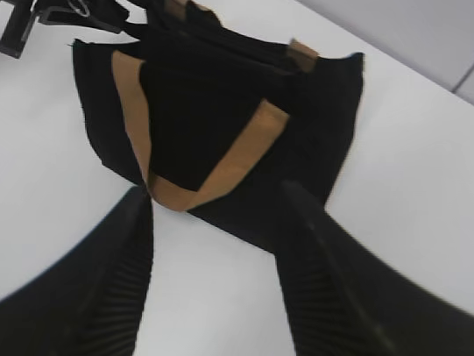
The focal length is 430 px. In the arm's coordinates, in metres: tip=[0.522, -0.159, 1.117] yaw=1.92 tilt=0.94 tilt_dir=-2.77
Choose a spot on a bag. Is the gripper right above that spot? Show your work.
Bag: at (201, 110)
Going straight down, the gripper lands at: (220, 327)
Offset right in the picture ~ -0.012 m
Offset up in the picture ~ 0.149 m
Picture right, in the arm's axes = (cos(yaw), sin(yaw)) = (cos(1.92), sin(1.92)) = (-0.342, 0.940)
Picture up, in the arm's axes = (-sin(yaw), cos(yaw)) = (-0.940, -0.342)
Move = offset right * picture right + offset up * picture up = -0.012 * (-0.342, 0.940) + 0.149 * (-0.940, -0.342) = (-0.136, -0.062) m
Target = tip + move = (0.522, -0.159) + (-0.136, -0.062) = (0.386, -0.221) m
Length of the move = sqrt((-0.136)**2 + (-0.062)**2) = 0.149 m
Lined up (within 0.02 m)? 0.149 >= 0.02, so no
